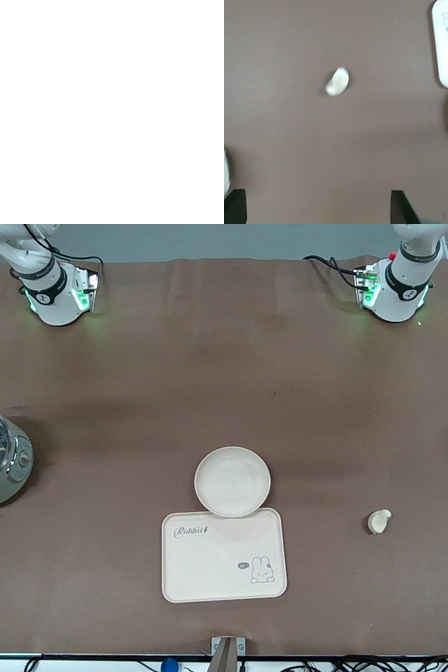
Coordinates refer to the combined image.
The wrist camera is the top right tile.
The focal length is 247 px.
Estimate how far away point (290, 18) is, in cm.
58.9
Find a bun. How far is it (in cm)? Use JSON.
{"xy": [337, 82], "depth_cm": 57.9}
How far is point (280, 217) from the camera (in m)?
0.63
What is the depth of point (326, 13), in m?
0.59
